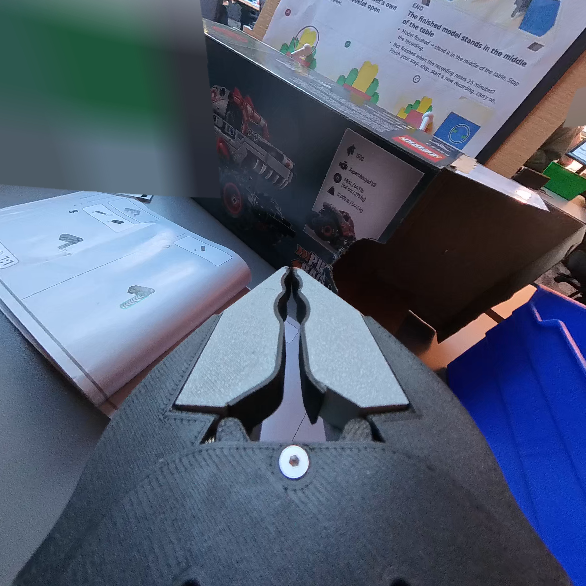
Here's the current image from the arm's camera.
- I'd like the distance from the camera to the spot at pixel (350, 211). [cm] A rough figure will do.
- 17 cm
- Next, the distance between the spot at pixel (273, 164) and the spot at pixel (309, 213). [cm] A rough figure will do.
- 5 cm
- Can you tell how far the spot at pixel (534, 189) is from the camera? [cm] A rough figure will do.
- 117 cm
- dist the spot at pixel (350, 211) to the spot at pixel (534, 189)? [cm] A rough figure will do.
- 155 cm
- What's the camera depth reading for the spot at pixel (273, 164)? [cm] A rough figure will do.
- 19 cm
